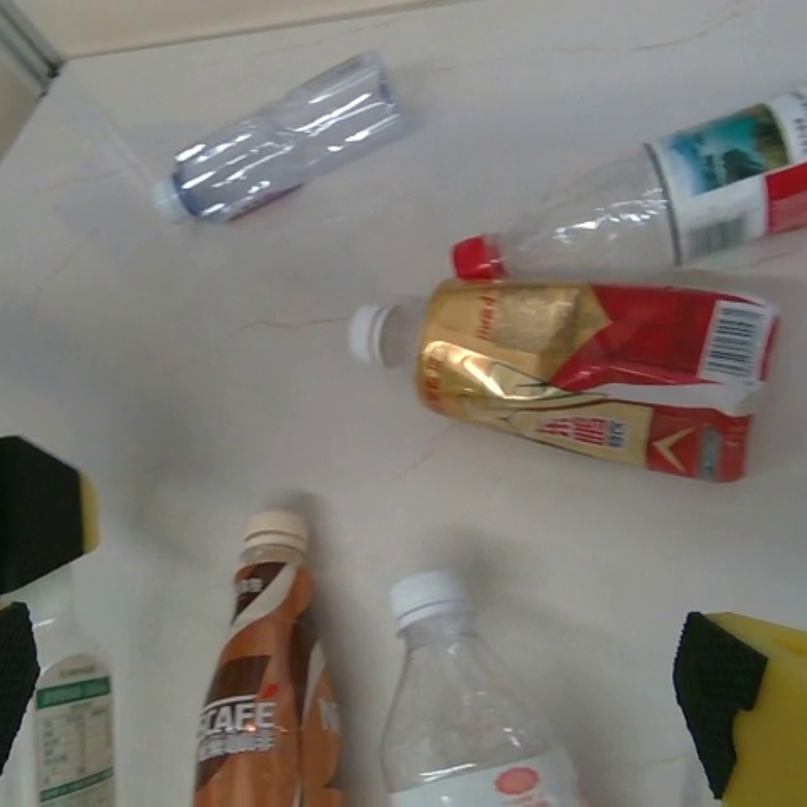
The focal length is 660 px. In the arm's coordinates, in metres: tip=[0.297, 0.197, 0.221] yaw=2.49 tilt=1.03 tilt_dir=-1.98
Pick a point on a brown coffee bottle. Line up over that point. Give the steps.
Brown coffee bottle: pixel (263, 698)
Going straight down, the gripper lands at: (530, 718)
Offset right in the picture ≈ -0.101 m
Offset up in the picture ≈ 0.009 m
Picture right, in the arm's axes = (cos(yaw), sin(yaw)) = (cos(2.49), sin(2.49)) = (-0.795, 0.606)
Picture up, in the arm's axes = (-sin(yaw), cos(yaw)) = (-0.606, -0.795)
Move = offset right × picture right + offset up × picture up = -0.101 × (-0.795, 0.606) + 0.009 × (-0.606, -0.795) = (0.075, -0.068) m
Target = tip + move = (0.297, 0.197) + (0.075, -0.068) = (0.372, 0.129) m
Distance to move = √(0.075² + (-0.068)²) = 0.101 m
Lined up before the move (within 0.02 m)? 0.101 ≥ 0.02, so no
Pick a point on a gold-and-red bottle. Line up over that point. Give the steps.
Gold-and-red bottle: pixel (589, 380)
Going straight down, the gripper lands at: (530, 718)
Offset right in the picture ≈ 0.039 m
Offset up in the picture ≈ 0.118 m
Picture right, in the arm's axes = (cos(yaw), sin(yaw)) = (cos(2.49), sin(2.49)) = (-0.795, 0.606)
Picture up, in the arm's axes = (-sin(yaw), cos(yaw)) = (-0.606, -0.795)
Move = offset right × picture right + offset up × picture up = 0.039 × (-0.795, 0.606) + 0.118 × (-0.606, -0.795) = (-0.103, -0.070) m
Target = tip + move = (0.297, 0.197) + (-0.103, -0.070) = (0.194, 0.127) m
Distance to move = √((-0.103)² + (-0.070)²) = 0.125 m
Lined up before the move (within 0.02 m)? 0.125 ≥ 0.02, so no
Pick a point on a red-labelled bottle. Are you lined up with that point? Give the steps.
Red-labelled bottle: pixel (728, 165)
Going straight down, the gripper lands at: (530, 718)
Offset right in the picture ≈ 0.111 m
Offset up in the picture ≈ 0.203 m
Picture right, in the arm's axes = (cos(yaw), sin(yaw)) = (cos(2.49), sin(2.49)) = (-0.795, 0.606)
Picture up, in the arm's axes = (-sin(yaw), cos(yaw)) = (-0.606, -0.795)
Move = offset right × picture right + offset up × picture up = 0.111 × (-0.795, 0.606) + 0.203 × (-0.606, -0.795) = (-0.211, -0.094) m
Target = tip + move = (0.297, 0.197) + (-0.211, -0.094) = (0.086, 0.103) m
Distance to move = √((-0.211)² + (-0.094)²) = 0.231 m
Lined up (within 0.02 m)? 0.231 ≥ 0.02, so no
